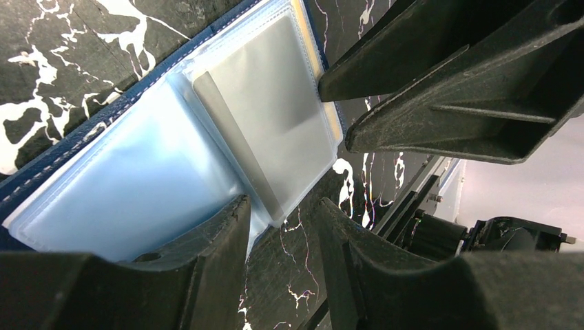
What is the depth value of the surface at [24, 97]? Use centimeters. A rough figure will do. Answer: 8 cm.
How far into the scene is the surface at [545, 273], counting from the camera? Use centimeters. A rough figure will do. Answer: 3 cm.
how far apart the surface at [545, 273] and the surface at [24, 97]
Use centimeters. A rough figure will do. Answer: 12 cm.
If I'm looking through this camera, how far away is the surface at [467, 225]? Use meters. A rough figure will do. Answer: 0.66 m.
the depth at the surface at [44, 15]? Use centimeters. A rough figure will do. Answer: 8 cm.
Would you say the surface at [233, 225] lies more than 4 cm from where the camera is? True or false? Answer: True.
